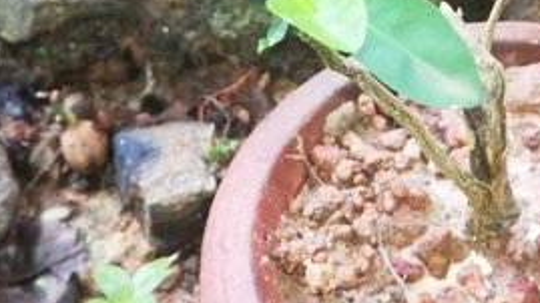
The plant stem at pixel (434, 151) and the rock at pixel (27, 1): which one is nearer to the camera?
=> plant stem
How far from the rock at pixel (27, 1) is the plant stem at pixel (434, 151)? Give it in centimeters. Just the number.
=> 26.3
